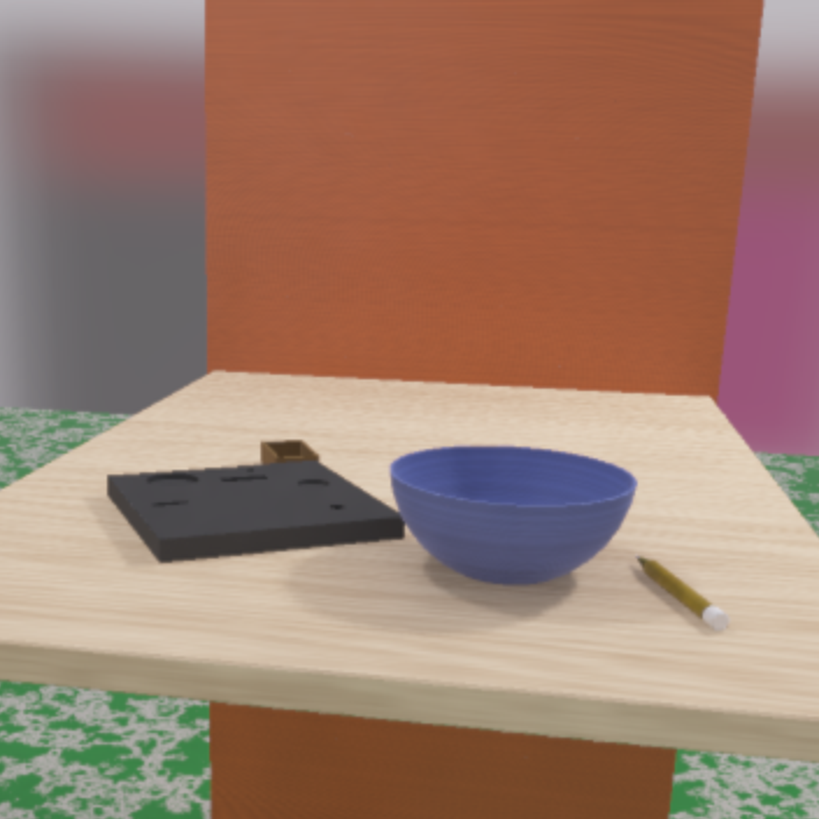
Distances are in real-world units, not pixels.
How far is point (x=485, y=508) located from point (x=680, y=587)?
16.6 cm
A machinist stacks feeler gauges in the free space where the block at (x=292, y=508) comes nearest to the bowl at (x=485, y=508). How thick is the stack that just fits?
2.7 cm
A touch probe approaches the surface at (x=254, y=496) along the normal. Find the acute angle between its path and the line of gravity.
0°
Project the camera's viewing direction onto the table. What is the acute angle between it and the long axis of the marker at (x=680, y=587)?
13°
